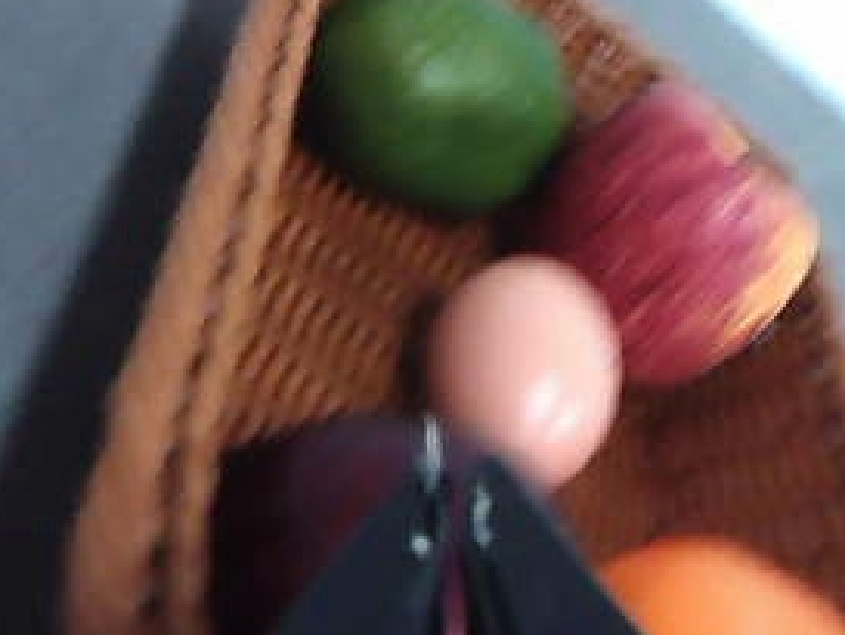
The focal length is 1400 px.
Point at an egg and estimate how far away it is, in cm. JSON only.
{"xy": [521, 367], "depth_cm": 29.8}
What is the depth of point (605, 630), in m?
0.095
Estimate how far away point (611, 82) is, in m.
0.426
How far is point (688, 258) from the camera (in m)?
0.352
